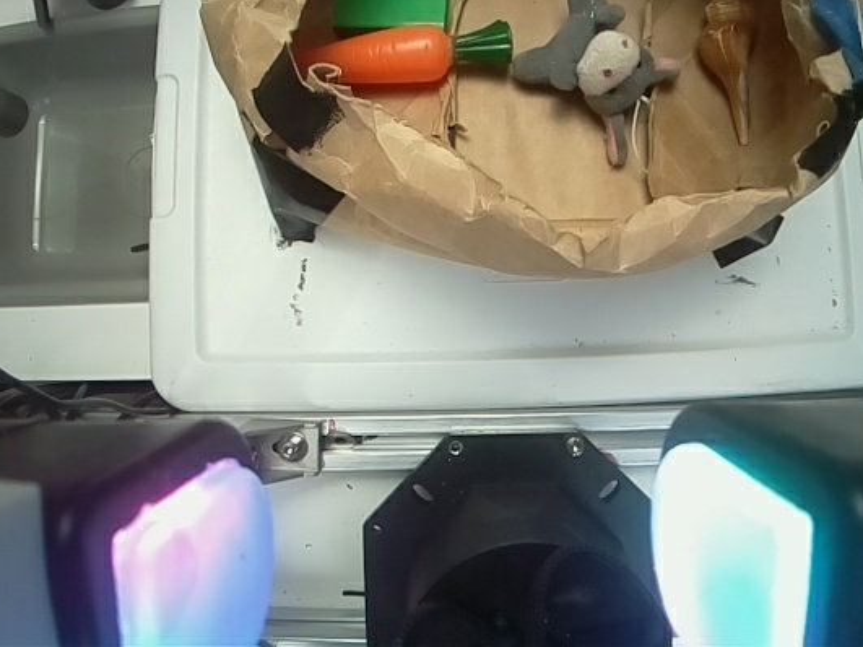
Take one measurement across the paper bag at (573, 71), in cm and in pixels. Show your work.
True size ≈ 22.4 cm
Edges: (220, 71), (847, 71)
Size in pixels = 847 - 220 = 627 px
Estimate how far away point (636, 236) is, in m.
0.167
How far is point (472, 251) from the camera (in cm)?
18.3
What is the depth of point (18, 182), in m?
0.375
